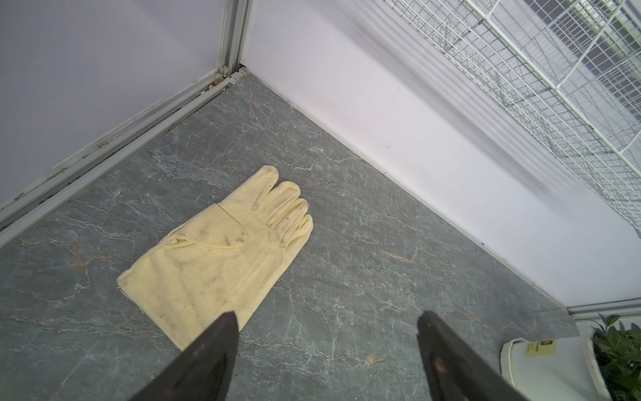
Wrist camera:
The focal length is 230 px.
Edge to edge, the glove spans one hundred thirty-five millimetres.
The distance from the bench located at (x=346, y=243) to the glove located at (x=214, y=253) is two hundred fourteen millimetres.
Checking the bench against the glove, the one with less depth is the glove.
